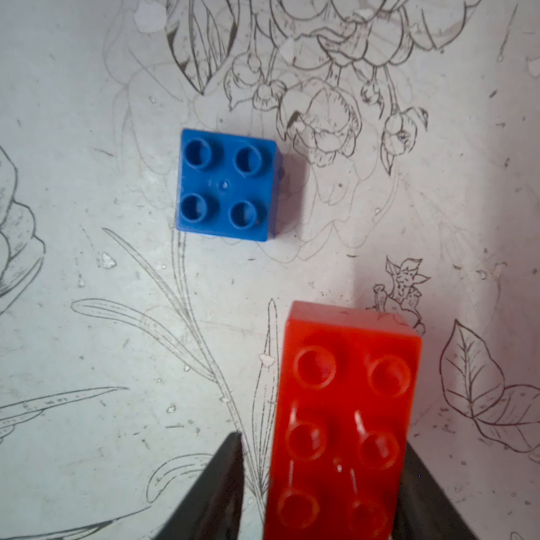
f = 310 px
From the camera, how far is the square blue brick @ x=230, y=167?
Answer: 4 in.
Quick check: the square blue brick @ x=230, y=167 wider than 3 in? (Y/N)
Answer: N.
